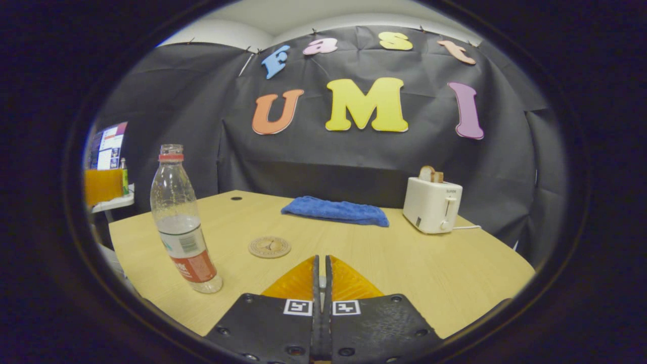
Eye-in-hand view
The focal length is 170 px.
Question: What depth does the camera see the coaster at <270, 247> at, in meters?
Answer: 0.304

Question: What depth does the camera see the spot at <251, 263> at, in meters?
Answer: 0.244

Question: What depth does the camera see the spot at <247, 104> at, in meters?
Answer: 0.840

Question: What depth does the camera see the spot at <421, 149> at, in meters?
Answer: 0.539

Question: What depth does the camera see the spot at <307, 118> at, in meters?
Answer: 0.722

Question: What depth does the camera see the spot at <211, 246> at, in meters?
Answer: 0.266

